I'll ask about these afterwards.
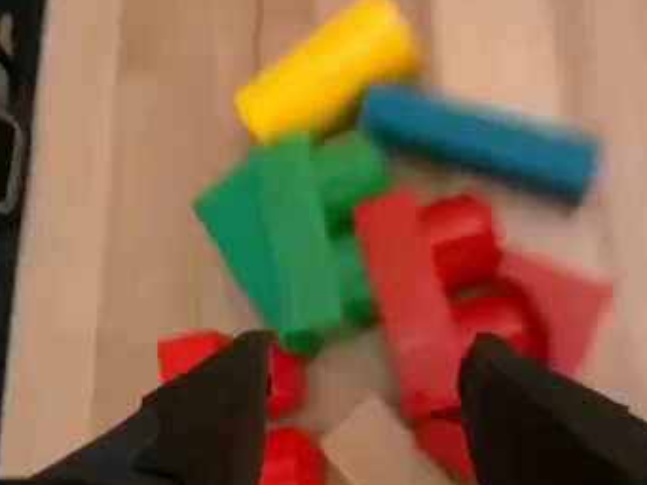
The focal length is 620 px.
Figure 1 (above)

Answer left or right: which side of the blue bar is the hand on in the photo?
left
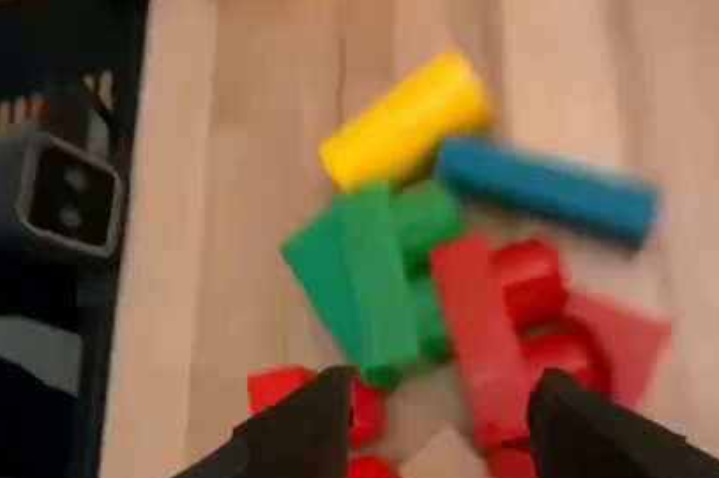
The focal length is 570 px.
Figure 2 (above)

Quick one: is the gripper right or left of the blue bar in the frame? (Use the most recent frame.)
left
